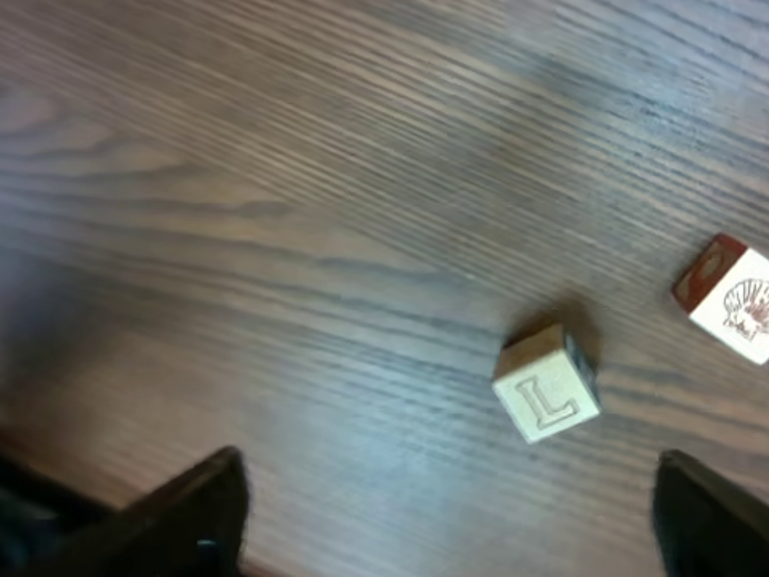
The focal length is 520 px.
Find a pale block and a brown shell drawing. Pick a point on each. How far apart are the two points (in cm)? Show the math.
Pale block: pixel (543, 374), depth ≈ 18.8 cm
Brown shell drawing: pixel (753, 302), depth ≈ 16.9 cm
Difference in the image plane ≈ 7.1 cm
Depth difference = 18.8 - 16.9 = 1.9 cm
Total distance = sqrt(difference in the image plane^2 + depth difference^2) = sqrt(7.1^2 + 1.9^2) = 7.3 cm
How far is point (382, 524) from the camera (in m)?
0.259
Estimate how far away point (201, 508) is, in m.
0.077
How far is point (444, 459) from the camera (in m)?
0.242
